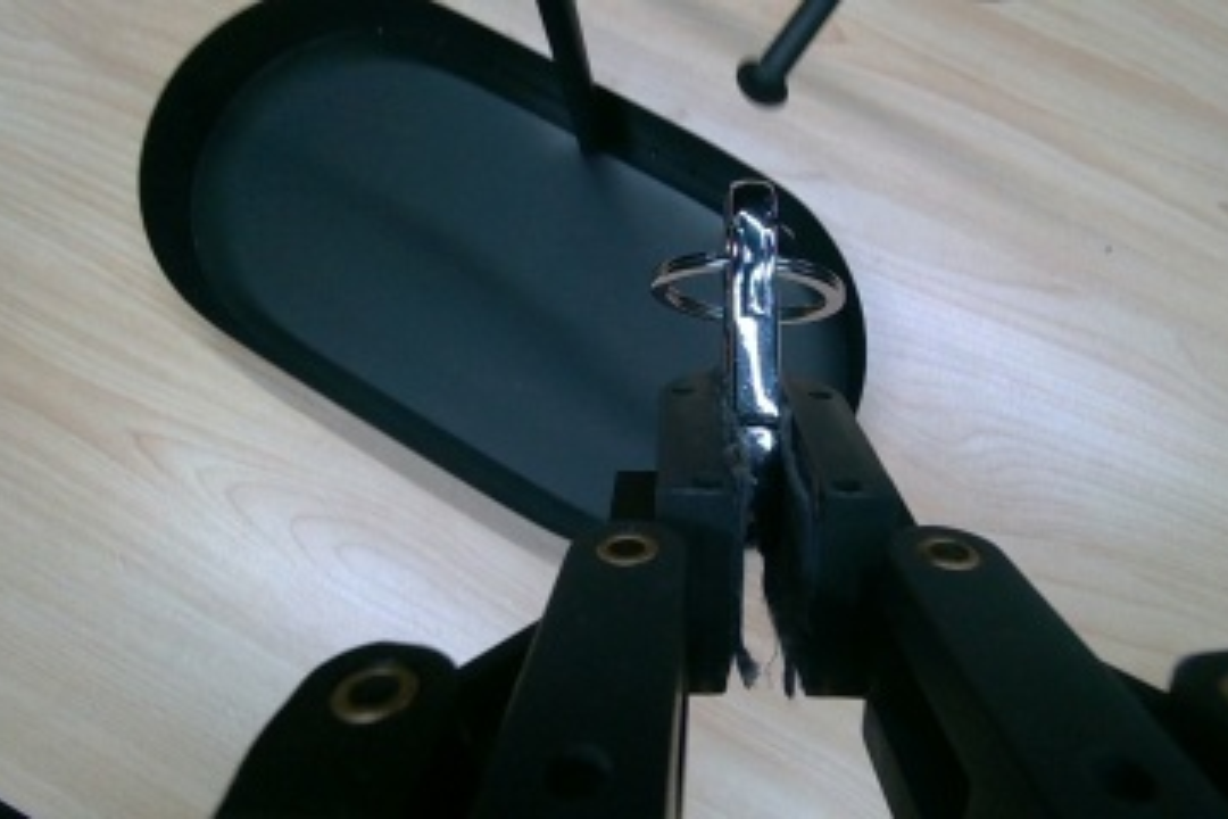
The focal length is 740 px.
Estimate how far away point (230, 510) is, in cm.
29.3
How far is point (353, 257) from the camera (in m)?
0.30
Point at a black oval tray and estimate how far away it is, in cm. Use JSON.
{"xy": [397, 230], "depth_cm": 30.7}
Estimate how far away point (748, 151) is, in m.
0.31
